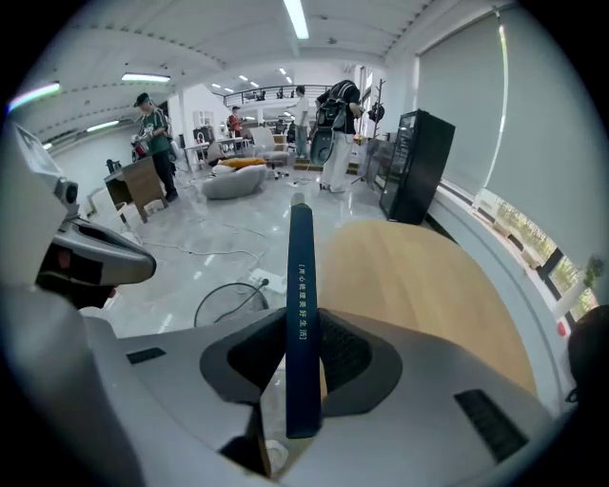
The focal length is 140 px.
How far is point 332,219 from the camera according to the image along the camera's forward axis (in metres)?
1.32

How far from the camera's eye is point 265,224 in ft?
4.03

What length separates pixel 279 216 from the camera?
1339 mm

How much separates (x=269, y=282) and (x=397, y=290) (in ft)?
2.06

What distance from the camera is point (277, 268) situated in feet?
2.79

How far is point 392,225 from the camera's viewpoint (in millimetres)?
411

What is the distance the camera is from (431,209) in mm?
1281

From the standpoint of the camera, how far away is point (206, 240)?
3.414 feet

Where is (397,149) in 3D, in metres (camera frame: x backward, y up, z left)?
(-1.136, 0.905, -0.910)

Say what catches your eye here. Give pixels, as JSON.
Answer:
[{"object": "blue box", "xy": [301, 304]}]

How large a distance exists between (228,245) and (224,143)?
140.03 inches

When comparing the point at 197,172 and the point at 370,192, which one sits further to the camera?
the point at 197,172

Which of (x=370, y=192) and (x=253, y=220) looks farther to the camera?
(x=370, y=192)

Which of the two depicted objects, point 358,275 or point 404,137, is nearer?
point 358,275

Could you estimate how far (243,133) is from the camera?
11.815 feet

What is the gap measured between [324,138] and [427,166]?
3.753ft

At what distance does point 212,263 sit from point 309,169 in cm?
280.4

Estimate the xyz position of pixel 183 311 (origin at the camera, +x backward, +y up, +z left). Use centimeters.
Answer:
(-57.9, -37.2, 64.4)
